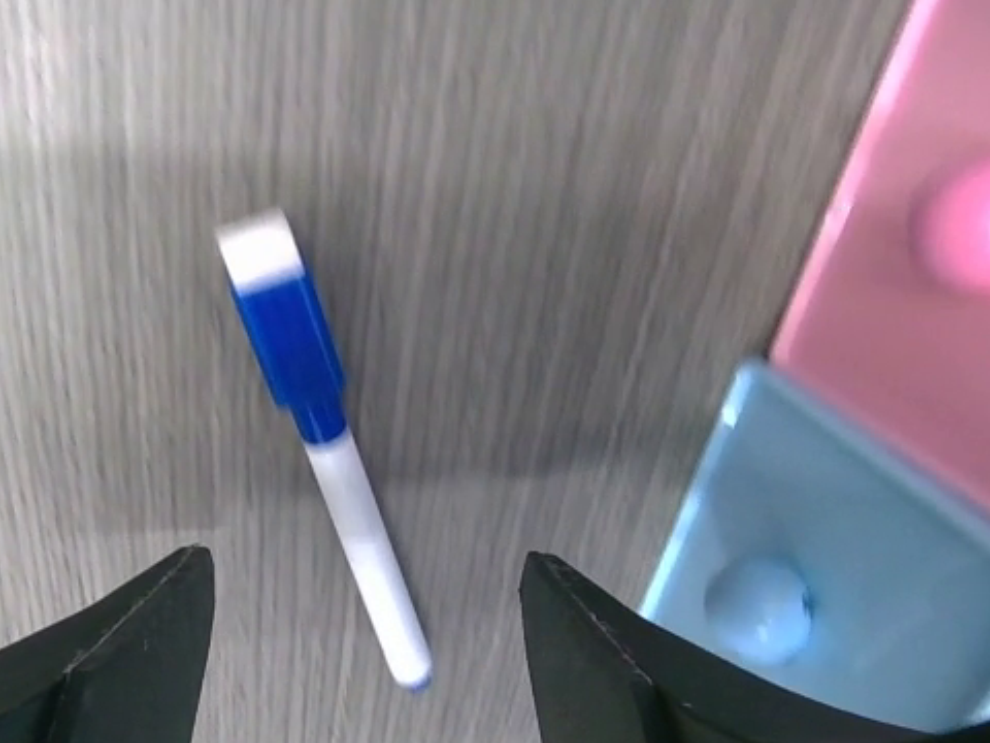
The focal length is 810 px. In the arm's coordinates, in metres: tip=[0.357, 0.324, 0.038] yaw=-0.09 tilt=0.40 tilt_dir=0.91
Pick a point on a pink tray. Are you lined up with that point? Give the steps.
Pink tray: at (927, 362)
Going straight down, the gripper lands at: (350, 530)
Offset right in the picture: about 0.090 m
Offset up in the picture: about 0.041 m
Picture right, in the arm's axes = (cos(yaw), sin(yaw)) = (cos(-0.09), sin(-0.09)) = (0.996, -0.090)
Picture up, in the arm's axes = (-sin(yaw), cos(yaw)) = (0.090, 0.996)
Move = offset right * picture right + offset up * picture up = 0.090 * (0.996, -0.090) + 0.041 * (0.090, 0.996) = (0.093, 0.033) m
Target = tip + move = (0.357, 0.324) + (0.093, 0.033) = (0.450, 0.357) m
Length of the move = sqrt(0.093^2 + 0.033^2) = 0.099 m
Lined up (within 0.02 m)? 0.099 >= 0.02, so no
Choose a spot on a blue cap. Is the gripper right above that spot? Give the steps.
Blue cap: at (273, 285)
Going straight down, the gripper lands at: (350, 530)
Offset right in the picture: about -0.012 m
Offset up in the picture: about 0.051 m
Picture right, in the arm's axes = (cos(yaw), sin(yaw)) = (cos(-0.09), sin(-0.09)) = (0.996, -0.090)
Picture up, in the arm's axes = (-sin(yaw), cos(yaw)) = (0.090, 0.996)
Move = offset right * picture right + offset up * picture up = -0.012 * (0.996, -0.090) + 0.051 * (0.090, 0.996) = (-0.007, 0.052) m
Target = tip + move = (0.357, 0.324) + (-0.007, 0.052) = (0.350, 0.376) m
Length of the move = sqrt((-0.007)^2 + 0.052^2) = 0.052 m
Lined up (within 0.02 m)? 0.052 >= 0.02, so no
